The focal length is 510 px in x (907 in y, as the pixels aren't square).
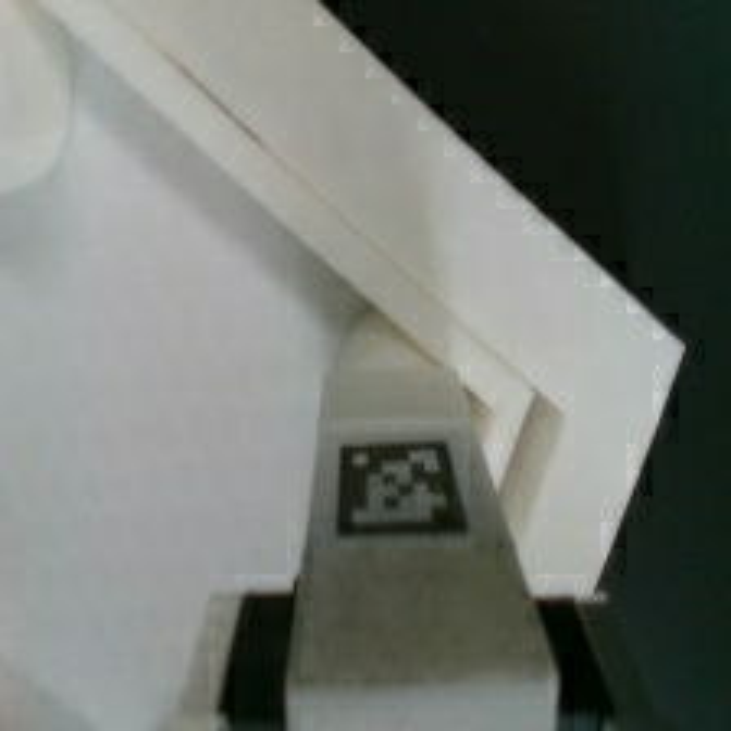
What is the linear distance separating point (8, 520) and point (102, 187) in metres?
0.070

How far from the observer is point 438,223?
0.117m

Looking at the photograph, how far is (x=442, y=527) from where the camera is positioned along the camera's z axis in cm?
7.4

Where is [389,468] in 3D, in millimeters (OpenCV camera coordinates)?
(3, 10, 84)

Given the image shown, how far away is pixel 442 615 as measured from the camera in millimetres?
63

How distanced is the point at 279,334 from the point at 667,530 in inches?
4.73

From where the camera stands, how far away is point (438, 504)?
0.256 ft

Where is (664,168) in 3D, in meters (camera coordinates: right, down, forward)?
(0.078, -0.029, 0.138)

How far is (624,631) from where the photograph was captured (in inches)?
6.33

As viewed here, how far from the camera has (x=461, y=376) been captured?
12.3 cm

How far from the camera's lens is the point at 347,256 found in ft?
0.389

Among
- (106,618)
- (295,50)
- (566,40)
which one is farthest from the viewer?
(106,618)

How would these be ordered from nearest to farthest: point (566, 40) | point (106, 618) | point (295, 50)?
point (295, 50), point (566, 40), point (106, 618)

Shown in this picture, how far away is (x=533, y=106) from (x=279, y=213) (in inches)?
2.74

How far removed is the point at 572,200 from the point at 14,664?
0.633 ft

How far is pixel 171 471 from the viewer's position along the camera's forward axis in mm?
157

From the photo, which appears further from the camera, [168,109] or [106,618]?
[106,618]

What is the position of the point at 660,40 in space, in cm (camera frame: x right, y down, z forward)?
(7.5, -4.6, 13.3)

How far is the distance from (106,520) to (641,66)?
0.557ft

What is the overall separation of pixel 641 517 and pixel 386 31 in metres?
0.109

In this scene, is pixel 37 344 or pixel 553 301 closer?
pixel 553 301

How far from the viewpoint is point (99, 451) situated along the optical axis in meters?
0.156
